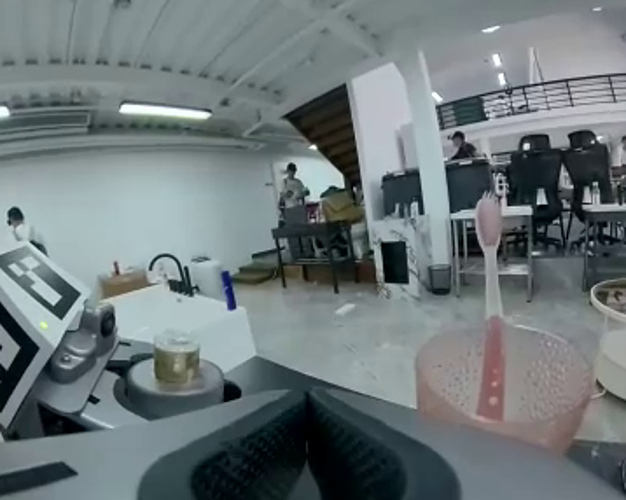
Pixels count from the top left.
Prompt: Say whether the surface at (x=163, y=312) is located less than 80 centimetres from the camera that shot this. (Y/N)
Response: N

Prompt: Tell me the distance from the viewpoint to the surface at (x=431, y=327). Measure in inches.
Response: Close to 83.6 inches.

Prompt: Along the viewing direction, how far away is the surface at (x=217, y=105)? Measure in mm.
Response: Its depth is about 3442 millimetres.

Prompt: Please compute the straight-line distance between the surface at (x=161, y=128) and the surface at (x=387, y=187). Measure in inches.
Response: It's about 154.3 inches.

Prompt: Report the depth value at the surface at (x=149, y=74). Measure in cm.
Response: 248.3 centimetres from the camera.

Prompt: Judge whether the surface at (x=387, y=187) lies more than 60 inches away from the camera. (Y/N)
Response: Y

